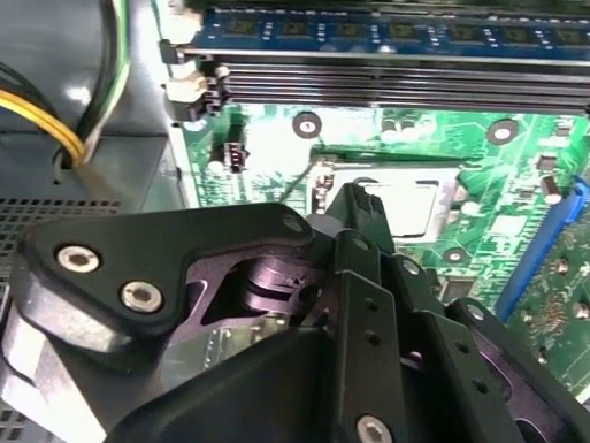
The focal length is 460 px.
So how far away from us is the surface at (83, 18) in this picture (centimetres)? Use a full sentence.
Answer:
In camera coordinates, the surface at (83, 18) has a depth of 15.6 centimetres.
the depth at the cpu @ (408, 204) (centimetres)? Use a full sentence.
Answer:
The distance from the camera to the cpu @ (408, 204) is 19.0 centimetres.
Depth of the surface at (284, 337) from the viewer (centimetres)? Use a full sentence.
Answer:
The camera sees the surface at (284, 337) at a depth of 8.4 centimetres.
Checking: how far is the surface at (484, 182) from my camera right now (centimetres)? Use a full sentence.
Answer:
The camera is separated from the surface at (484, 182) by 18.7 centimetres.
